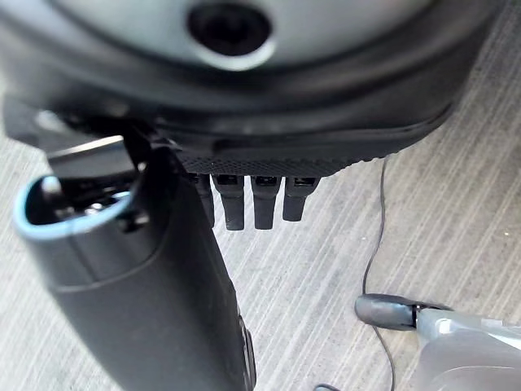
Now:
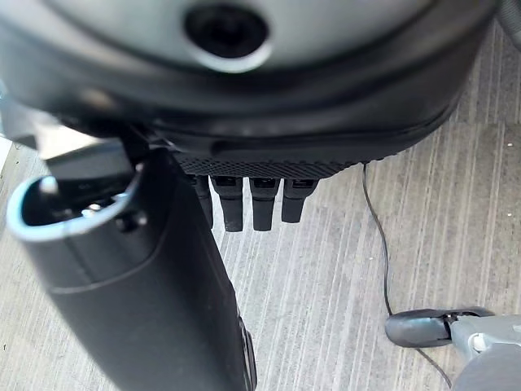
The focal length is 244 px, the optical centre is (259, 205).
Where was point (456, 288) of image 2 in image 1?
[432, 285]
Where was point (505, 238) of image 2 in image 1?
[493, 253]
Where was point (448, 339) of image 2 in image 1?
[411, 325]
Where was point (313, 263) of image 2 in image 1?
[306, 228]
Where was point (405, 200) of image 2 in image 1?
[417, 193]
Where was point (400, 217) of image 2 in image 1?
[406, 207]
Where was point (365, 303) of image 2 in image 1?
[344, 277]
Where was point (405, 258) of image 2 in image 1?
[396, 247]
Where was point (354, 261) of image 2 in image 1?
[346, 236]
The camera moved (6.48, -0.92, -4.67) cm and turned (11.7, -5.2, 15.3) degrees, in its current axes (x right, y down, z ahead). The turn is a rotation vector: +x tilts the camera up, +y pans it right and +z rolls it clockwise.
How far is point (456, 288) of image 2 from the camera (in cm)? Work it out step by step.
In image 1: (432, 285)
Lens distortion: small
Without the rotation = (432, 285) rotated by (-11.7, 5.2, -15.3) degrees = (508, 292)
Disparity in x = 508 − 456 = 52 px
Pixels from centre = 508 − 259 = 249 px
Depth = (focal length × move right − pixels from centre × move ahead) ÷ disparity = (244 × 6.48 − 249 × (-4.67)) ÷ 52 = (1581.12 − (-1162.83)) ÷ 52 = 2743.95 ÷ 52 = 52.8 cm
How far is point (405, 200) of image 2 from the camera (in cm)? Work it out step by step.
In image 1: (417, 193)
Lens distortion: small
Without the rotation = (417, 193) rotated by (-11.7, 5.2, -15.3) degrees = (446, 196)
Disparity in x = 446 − 405 = 41 px
Pixels from centre = 446 − 259 = 187 px
Depth = (focal length × move right − pixels from centre × move ahead) ÷ disparity = (244 × 6.48 − 187 × (-4.67)) ÷ 41 = (1581.12 − (-873.29)) ÷ 41 = 2454.41 ÷ 41 = 59.9 cm
